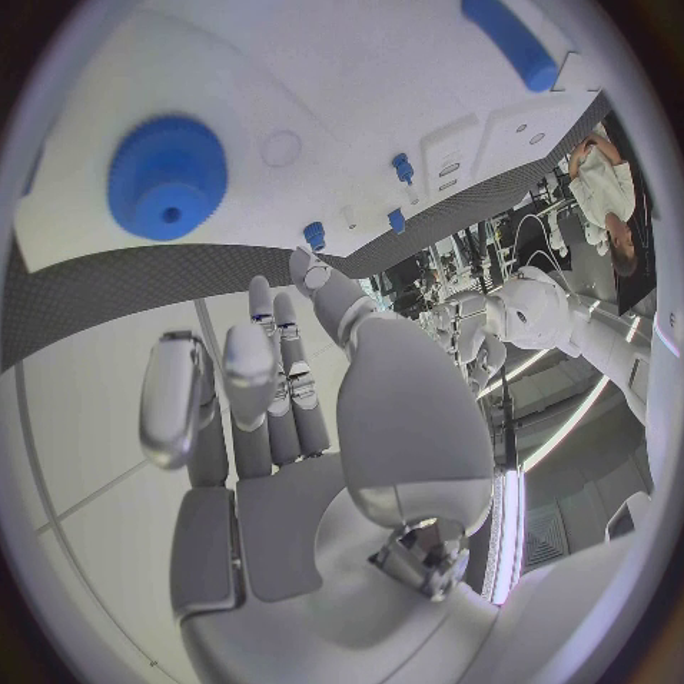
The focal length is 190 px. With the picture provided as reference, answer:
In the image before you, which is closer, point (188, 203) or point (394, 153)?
point (188, 203)

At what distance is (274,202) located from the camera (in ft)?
0.407

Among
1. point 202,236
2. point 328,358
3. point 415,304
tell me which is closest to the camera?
point 202,236

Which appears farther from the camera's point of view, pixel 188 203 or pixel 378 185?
pixel 378 185

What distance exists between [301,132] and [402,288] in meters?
1.635

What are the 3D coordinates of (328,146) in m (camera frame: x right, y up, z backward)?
(-0.008, 0.098, -0.098)

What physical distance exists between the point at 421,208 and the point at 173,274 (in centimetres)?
31.7

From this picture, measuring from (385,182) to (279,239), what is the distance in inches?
4.54

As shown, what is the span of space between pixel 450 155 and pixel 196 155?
8.06 inches

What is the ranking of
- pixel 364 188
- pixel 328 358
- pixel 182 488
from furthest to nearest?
1. pixel 328 358
2. pixel 182 488
3. pixel 364 188

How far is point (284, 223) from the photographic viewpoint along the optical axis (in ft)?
0.516

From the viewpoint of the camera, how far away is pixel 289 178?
0.358ft

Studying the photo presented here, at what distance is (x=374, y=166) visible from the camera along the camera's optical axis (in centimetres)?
13.6

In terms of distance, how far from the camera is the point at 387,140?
11.1cm

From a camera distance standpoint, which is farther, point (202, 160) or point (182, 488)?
point (182, 488)

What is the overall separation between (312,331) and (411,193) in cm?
90.8

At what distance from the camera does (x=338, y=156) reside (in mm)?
110

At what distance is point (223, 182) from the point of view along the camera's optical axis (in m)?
0.075

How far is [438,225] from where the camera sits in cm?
37.6

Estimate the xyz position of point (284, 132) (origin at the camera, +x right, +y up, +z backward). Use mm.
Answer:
(-29, 87, -74)

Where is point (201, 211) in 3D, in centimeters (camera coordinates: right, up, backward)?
(-7.2, 5.5, -7.5)

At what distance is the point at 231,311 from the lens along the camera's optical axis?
814mm

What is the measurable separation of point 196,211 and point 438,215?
38.4 cm
